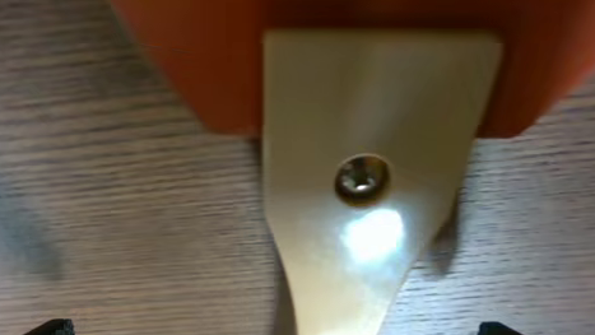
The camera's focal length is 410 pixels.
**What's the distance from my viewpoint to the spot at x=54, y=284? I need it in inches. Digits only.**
4.0

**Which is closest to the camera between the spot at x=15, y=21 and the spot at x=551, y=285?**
spot at x=15, y=21

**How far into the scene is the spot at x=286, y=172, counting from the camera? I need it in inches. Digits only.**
2.8

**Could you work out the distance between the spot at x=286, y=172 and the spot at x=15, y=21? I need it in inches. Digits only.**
2.1

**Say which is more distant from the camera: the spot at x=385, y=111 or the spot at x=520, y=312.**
spot at x=520, y=312

